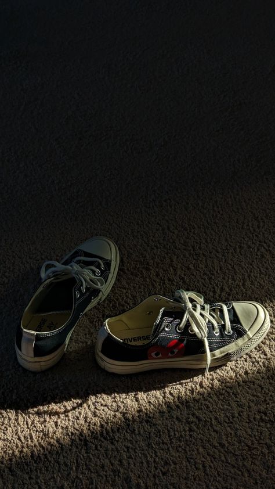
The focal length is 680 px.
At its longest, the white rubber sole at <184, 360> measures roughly 25.6 cm.
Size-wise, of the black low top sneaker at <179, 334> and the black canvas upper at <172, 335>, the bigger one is the black low top sneaker.
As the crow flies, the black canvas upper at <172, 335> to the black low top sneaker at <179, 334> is 1.3 cm.
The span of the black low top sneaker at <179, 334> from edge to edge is 12.0 cm.
